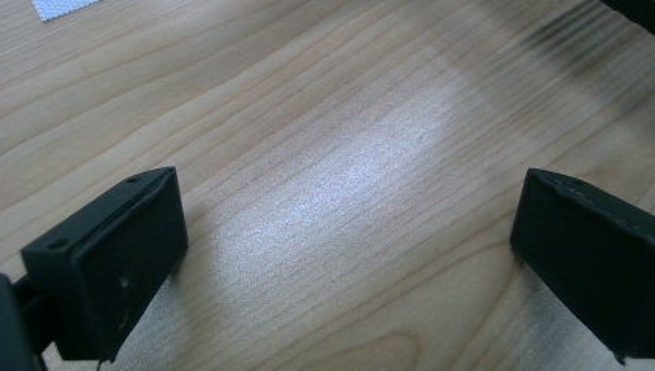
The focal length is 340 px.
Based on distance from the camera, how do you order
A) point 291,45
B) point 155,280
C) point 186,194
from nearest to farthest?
point 155,280
point 186,194
point 291,45

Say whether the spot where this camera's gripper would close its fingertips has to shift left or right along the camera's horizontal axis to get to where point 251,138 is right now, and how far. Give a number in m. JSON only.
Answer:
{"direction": "left", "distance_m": 0.035}

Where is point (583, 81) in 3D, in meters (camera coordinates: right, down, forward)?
(0.094, -0.039, 0.123)

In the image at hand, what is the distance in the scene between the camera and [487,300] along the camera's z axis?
0.094 m

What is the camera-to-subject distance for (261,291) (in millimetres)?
94

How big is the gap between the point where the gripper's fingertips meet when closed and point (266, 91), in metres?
0.048

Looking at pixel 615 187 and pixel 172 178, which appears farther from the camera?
pixel 615 187

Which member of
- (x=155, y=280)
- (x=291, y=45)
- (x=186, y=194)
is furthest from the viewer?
(x=291, y=45)

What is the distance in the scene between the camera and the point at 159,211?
7.5 centimetres

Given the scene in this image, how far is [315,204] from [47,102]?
3.97 inches

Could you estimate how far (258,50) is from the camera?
0.125m

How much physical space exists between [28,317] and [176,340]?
43 millimetres

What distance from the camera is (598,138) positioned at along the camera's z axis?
0.374 feet

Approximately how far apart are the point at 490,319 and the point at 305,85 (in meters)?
0.094

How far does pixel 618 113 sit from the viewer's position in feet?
0.386

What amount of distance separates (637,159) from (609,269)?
74 millimetres

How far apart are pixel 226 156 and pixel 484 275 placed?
8.7 cm

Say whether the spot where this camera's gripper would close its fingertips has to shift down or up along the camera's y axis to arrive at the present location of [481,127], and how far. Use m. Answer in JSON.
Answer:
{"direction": "up", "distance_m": 0.022}

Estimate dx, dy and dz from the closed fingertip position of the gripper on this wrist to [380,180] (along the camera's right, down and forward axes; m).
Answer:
(0.007, -0.004, -0.005)

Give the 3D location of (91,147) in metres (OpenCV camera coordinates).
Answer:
(-0.078, -0.013, 0.110)

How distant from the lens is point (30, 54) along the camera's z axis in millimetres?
123

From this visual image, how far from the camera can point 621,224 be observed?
60 millimetres

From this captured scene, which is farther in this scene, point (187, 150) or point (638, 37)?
point (638, 37)

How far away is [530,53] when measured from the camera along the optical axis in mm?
127

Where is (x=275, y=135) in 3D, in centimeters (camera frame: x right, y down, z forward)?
(-1.7, -1.7, 11.2)

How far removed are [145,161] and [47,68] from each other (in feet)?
0.186
